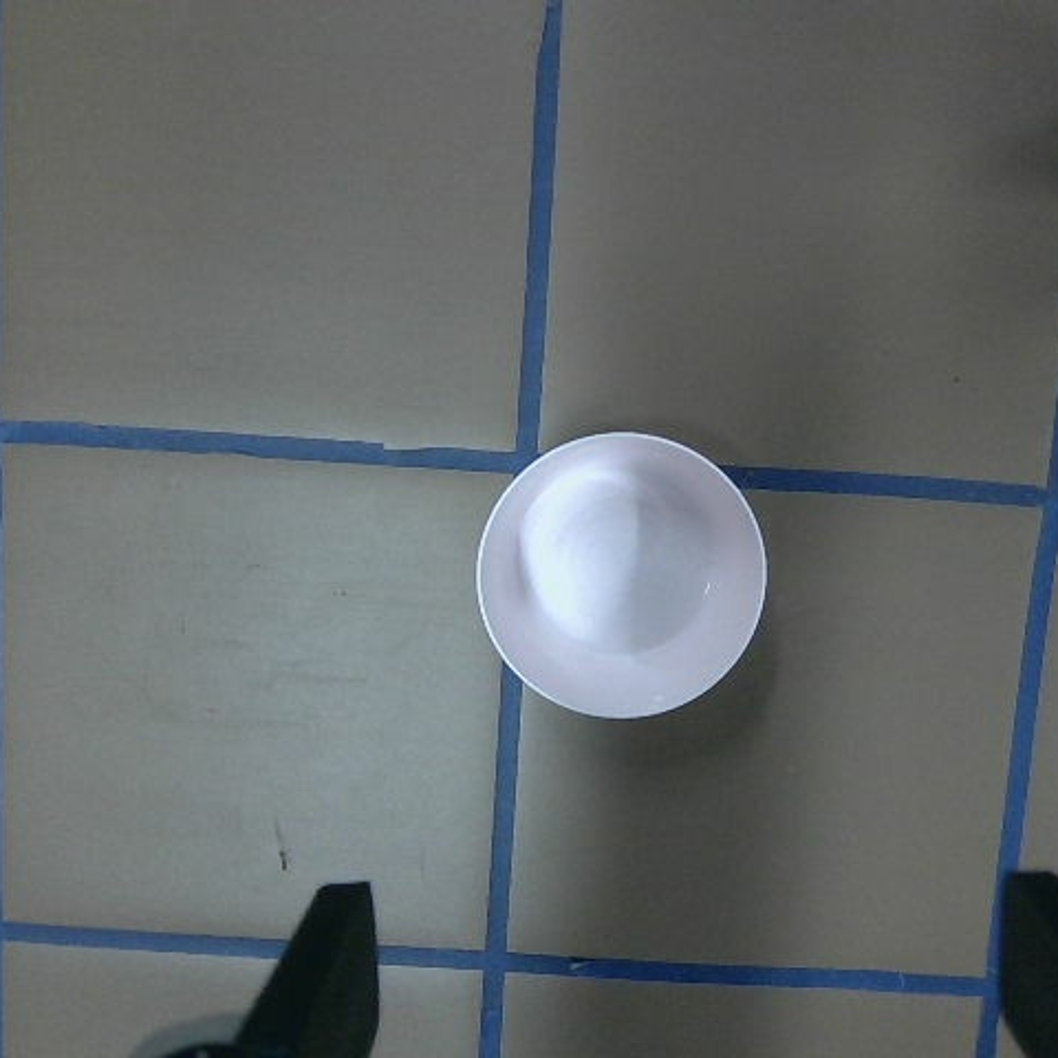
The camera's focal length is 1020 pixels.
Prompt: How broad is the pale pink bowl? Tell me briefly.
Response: About 12.1 cm, judging by the image.

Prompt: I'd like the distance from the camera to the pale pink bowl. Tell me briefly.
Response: The pale pink bowl sits about 46.3 cm away.

